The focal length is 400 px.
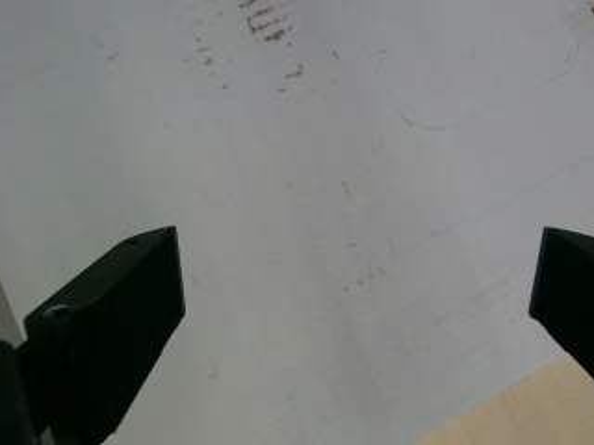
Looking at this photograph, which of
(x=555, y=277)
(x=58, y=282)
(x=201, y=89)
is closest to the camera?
(x=555, y=277)

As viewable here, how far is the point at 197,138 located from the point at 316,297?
0.143 m

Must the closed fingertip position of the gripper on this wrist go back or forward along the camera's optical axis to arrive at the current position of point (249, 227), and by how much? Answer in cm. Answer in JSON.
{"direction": "forward", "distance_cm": 17.7}

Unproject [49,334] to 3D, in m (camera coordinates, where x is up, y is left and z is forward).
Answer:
(-0.017, 0.037, 0.062)

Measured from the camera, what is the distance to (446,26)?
0.319m

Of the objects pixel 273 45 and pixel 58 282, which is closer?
pixel 58 282

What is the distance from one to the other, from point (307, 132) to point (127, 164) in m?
0.130

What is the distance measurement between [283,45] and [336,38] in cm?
4.3

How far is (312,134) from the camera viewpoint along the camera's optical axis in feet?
0.985

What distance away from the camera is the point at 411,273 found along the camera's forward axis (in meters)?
0.292

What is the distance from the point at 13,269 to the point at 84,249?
46 mm

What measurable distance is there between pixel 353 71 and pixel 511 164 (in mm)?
144

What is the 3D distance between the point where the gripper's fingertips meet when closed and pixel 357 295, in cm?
18.4

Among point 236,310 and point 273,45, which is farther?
point 273,45

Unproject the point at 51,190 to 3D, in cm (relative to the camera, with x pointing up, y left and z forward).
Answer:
(2.2, 16.8, 28.4)

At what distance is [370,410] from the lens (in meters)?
0.278

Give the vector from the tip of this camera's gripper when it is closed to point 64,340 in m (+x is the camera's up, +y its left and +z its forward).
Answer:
(-0.011, 0.050, -0.049)

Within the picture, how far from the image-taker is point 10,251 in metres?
0.278

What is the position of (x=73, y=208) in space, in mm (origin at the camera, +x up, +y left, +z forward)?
(10, 152, 283)

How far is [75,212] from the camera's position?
28.3 centimetres

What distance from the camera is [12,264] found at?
277 mm

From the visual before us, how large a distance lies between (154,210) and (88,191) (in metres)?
0.047

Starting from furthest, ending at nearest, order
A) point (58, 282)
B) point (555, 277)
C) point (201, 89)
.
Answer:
point (201, 89) > point (58, 282) > point (555, 277)

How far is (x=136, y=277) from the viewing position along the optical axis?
0.261ft

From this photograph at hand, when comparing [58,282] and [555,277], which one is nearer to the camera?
[555,277]

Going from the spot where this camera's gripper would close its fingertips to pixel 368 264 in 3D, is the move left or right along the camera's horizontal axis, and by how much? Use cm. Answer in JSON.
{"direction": "right", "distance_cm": 3.7}

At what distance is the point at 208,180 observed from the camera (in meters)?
0.291
